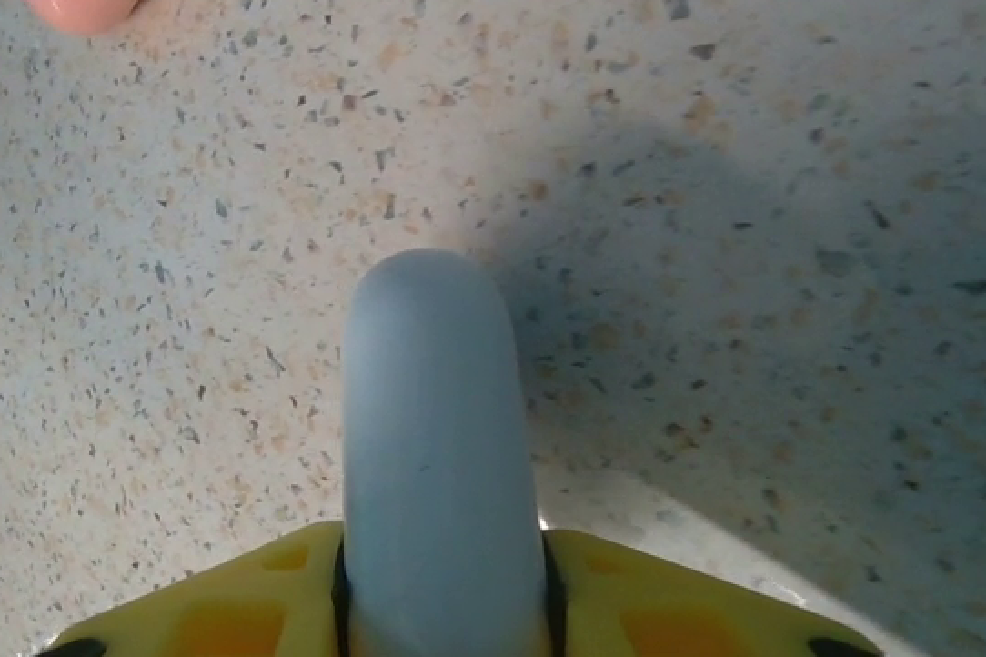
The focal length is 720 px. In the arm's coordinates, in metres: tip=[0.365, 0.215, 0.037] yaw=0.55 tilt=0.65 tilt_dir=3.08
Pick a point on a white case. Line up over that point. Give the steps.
White case: at (430, 404)
Where the gripper would land: (541, 496)
Error right in the picture: about 0.006 m, after correcting for the viewing angle (in raw pixels, the point is left of the landing spot)
Error up in the picture: about 0.025 m
Picture right, in the arm's axes = (cos(yaw), sin(yaw)) = (cos(0.55), sin(0.55)) = (0.853, 0.523)
Picture up, in the arm's axes = (-sin(yaw), cos(yaw)) = (-0.523, 0.853)
Move = error right * picture right + error up * picture up = 0.006 * (0.853, 0.523) + 0.025 * (-0.523, 0.853) = (-0.008, 0.024) m
New position = tip + move = (0.365, 0.215) + (-0.008, 0.024) = (0.357, 0.239) m
Length of the move = sqrt((-0.008)^2 + 0.024^2) = 0.025 m
Lined up to begin with (within 0.02 m)? 0.025 >= 0.02, so no
